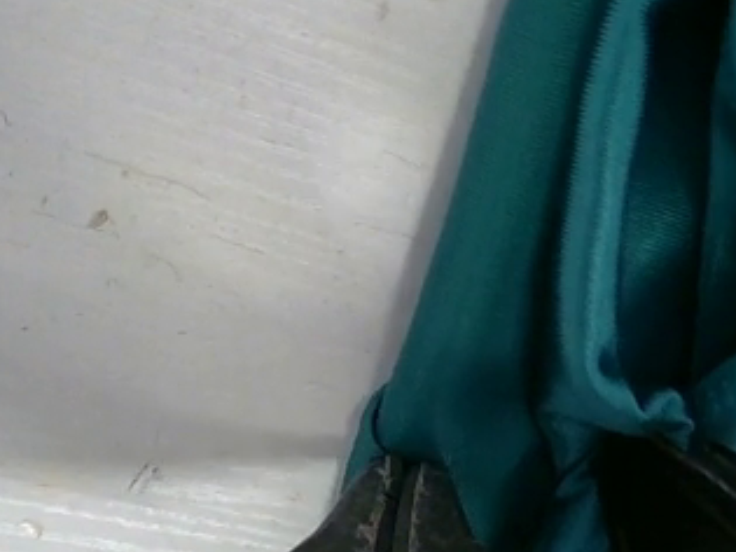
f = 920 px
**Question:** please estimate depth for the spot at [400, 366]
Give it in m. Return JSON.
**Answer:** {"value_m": 0.144}

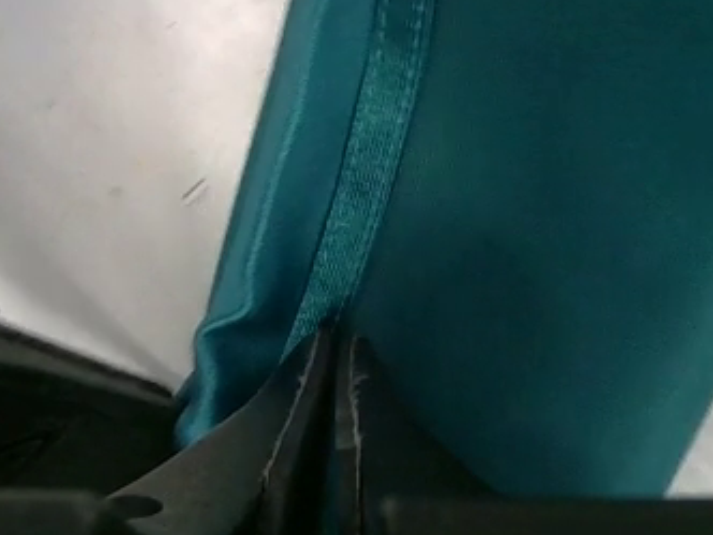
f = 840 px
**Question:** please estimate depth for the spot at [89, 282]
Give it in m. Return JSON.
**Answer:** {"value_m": 0.181}

